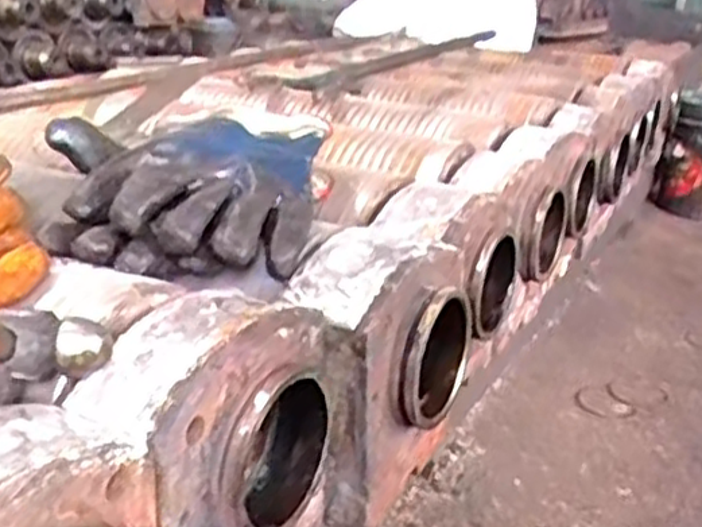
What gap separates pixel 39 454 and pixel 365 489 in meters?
0.282

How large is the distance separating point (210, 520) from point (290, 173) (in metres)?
0.285

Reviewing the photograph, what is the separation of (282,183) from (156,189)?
0.343 feet

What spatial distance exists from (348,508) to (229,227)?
0.214m

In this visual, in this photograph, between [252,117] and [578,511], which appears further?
[578,511]

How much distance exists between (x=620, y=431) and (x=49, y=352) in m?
1.438

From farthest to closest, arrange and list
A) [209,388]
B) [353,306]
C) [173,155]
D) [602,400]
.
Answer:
[602,400], [173,155], [353,306], [209,388]

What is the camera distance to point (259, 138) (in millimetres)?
757

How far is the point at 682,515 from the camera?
1.422 metres

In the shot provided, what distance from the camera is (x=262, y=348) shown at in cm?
51.0

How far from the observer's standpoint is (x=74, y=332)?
0.469 m

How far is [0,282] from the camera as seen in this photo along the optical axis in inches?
20.45

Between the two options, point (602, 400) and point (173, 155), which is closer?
point (173, 155)

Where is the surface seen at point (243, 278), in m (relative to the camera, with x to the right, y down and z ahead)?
(-0.073, 0.010, 0.616)

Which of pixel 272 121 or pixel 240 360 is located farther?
pixel 272 121

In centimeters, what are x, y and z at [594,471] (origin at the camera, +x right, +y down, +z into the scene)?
(41.8, 35.6, 151.5)

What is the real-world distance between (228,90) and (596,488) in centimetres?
86.9

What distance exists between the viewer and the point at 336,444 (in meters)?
0.608

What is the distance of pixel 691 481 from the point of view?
152.3cm

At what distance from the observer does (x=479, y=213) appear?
0.768 meters

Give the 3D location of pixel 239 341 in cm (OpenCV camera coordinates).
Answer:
(-6.1, 4.3, 49.6)

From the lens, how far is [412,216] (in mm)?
743

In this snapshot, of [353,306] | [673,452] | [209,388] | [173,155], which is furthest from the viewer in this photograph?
[673,452]
